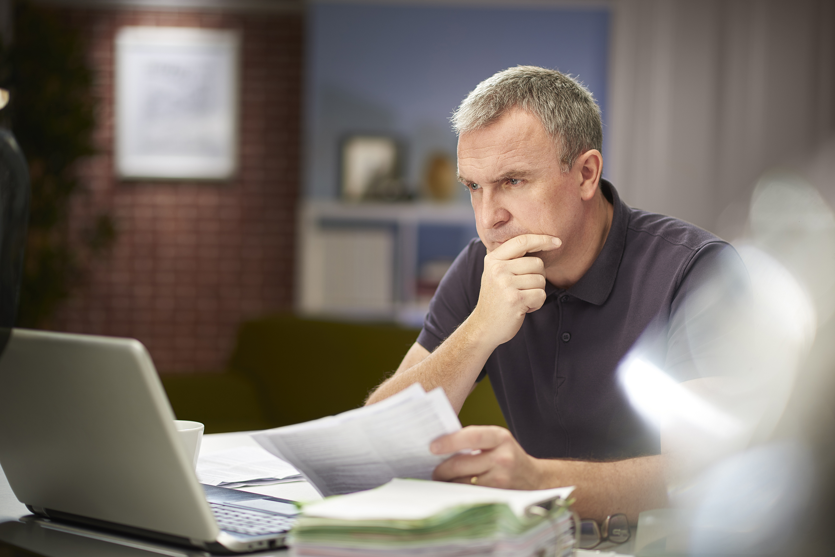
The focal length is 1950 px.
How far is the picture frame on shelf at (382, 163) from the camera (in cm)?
535.0
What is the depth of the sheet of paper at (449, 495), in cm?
212.1
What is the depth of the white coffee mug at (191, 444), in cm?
230.8
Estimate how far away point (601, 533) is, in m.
2.240
